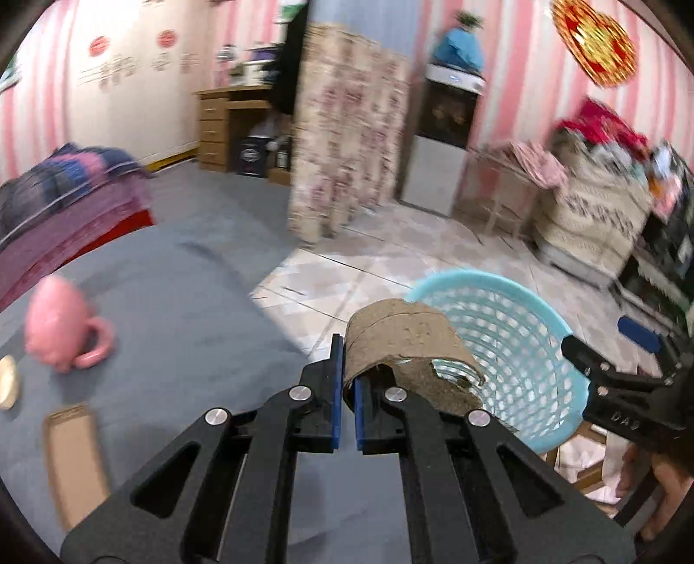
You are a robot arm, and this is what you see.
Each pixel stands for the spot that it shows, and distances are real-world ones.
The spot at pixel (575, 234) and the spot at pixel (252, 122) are 2.5 m apart.
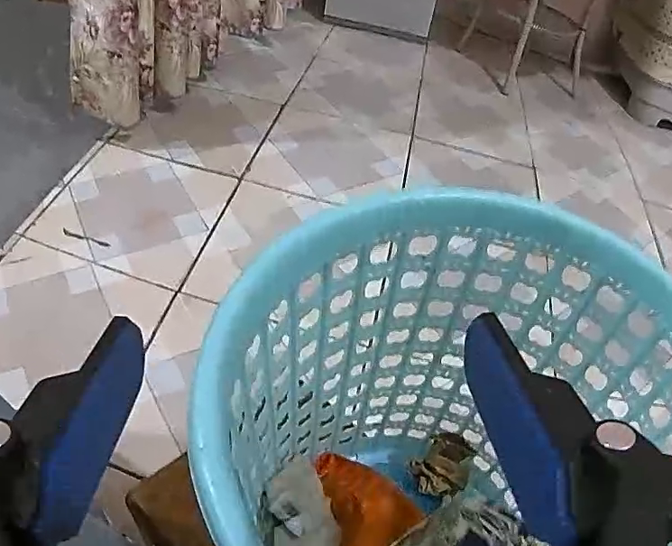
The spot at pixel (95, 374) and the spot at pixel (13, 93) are 1.3 m apart.
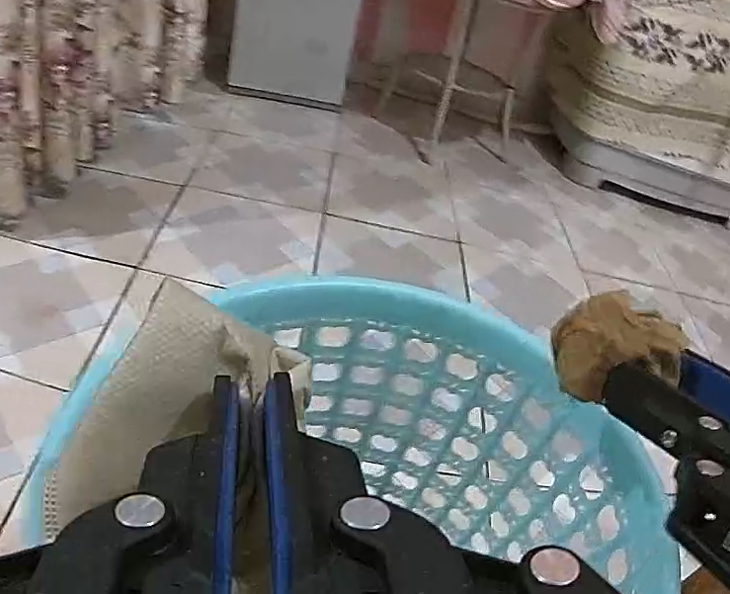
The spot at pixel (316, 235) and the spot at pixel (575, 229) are 0.7 m apart.
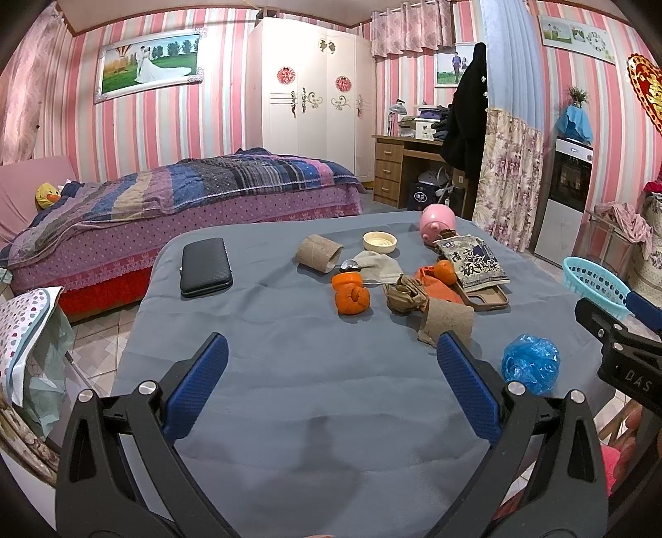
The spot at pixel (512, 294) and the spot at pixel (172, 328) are 0.5 m apart.
